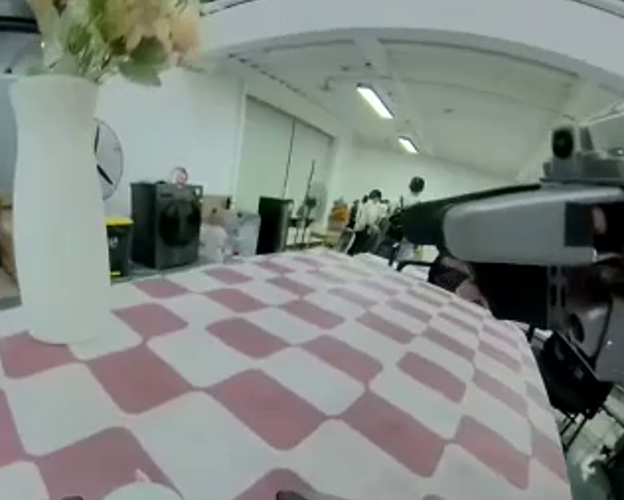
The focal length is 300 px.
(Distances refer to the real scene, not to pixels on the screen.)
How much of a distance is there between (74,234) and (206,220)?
13.306ft

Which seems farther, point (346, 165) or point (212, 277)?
point (346, 165)

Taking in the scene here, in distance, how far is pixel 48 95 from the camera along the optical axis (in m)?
0.172

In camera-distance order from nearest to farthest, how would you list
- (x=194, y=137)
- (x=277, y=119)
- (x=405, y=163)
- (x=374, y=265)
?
1. (x=374, y=265)
2. (x=194, y=137)
3. (x=277, y=119)
4. (x=405, y=163)

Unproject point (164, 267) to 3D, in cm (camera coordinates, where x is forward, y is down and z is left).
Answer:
(280.5, 11.9, 144.8)

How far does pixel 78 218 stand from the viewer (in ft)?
0.668

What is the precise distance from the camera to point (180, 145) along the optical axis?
349.0 cm

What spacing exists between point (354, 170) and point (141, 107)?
4812 mm

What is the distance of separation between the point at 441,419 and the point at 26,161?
426mm

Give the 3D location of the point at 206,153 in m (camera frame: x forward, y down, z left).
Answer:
(3.917, -1.335, 1.286)

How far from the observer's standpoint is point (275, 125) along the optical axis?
5.283 metres

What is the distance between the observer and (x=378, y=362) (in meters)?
0.337

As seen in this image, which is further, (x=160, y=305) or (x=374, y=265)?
(x=374, y=265)

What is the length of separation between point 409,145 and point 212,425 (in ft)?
22.698

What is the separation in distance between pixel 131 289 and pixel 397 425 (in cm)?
36.3

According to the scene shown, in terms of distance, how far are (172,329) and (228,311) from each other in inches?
3.54

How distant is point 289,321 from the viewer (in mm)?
383

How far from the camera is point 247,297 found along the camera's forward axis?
43.0 centimetres

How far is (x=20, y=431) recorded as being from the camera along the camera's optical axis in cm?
9.8

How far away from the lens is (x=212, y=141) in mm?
3991

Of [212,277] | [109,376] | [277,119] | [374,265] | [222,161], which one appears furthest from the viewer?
[277,119]

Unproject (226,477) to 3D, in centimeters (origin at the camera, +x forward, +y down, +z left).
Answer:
(13.4, 12.9, 4.0)

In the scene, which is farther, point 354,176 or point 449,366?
point 354,176
